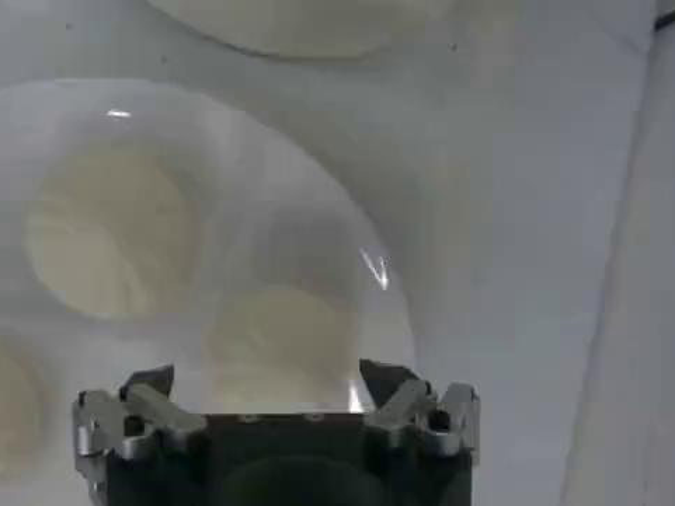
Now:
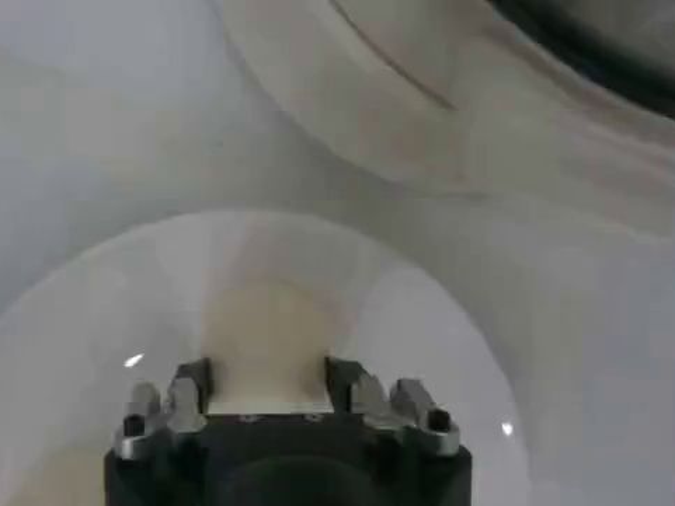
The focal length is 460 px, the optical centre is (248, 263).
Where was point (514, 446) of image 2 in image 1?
[389, 299]
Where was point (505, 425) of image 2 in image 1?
[380, 277]
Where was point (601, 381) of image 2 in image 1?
[492, 242]
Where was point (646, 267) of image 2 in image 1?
[531, 126]
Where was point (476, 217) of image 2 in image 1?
[346, 85]
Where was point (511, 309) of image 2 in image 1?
[391, 174]
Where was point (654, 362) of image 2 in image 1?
[546, 220]
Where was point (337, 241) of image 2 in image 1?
[180, 103]
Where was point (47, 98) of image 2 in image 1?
out of view
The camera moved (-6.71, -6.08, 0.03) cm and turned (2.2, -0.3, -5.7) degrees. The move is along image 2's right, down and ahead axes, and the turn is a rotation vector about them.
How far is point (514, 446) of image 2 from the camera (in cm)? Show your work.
In image 1: (389, 299)
Lens distortion: small
Without the rotation = (389, 299) rotated by (-2.2, 0.3, 5.7) degrees = (387, 331)
Disparity in x = 387 - 514 = -127 px
Pixels from centre = 387 - 248 = 139 px
Depth = (focal length * move right - pixels from centre * move ahead) / disparity = (460 * (-6.71) - 139 * 0.03) / (-127) = (-3086.6 - 4.17) / (-127) = -3090.77 / (-127) = 24.3 cm
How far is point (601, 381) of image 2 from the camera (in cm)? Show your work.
In image 1: (492, 242)
Lens distortion: small
Without the rotation = (492, 242) rotated by (-2.2, 0.3, 5.7) degrees = (495, 284)
Disparity in x = 495 - 601 = -106 px
Pixels from centre = 495 - 248 = 247 px
Depth = (focal length * move right - pixels from centre * move ahead) / disparity = (460 * (-6.71) - 247 * 0.03) / (-106) = (-3086.6 - 7.41) / (-106) = -3094.01 / (-106) = 29.2 cm
